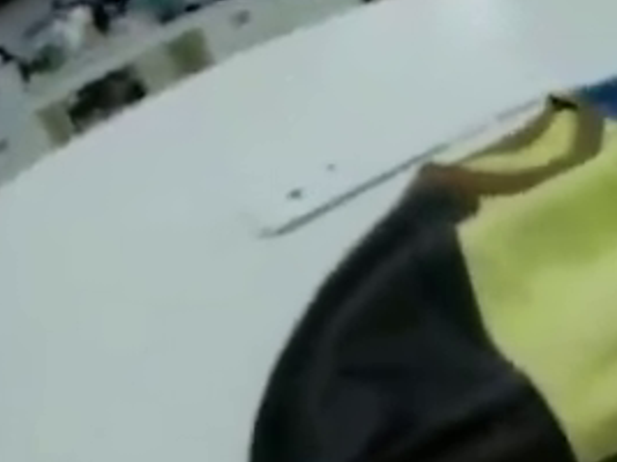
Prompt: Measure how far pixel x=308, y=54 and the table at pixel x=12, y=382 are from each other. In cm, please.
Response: 56 cm.

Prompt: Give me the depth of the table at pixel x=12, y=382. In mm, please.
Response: 251 mm.

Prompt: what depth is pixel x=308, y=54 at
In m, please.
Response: 0.66 m.

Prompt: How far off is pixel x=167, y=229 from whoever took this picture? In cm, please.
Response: 34 cm.

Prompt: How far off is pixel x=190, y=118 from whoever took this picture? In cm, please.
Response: 57 cm.

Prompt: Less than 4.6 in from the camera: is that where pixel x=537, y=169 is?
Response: No.

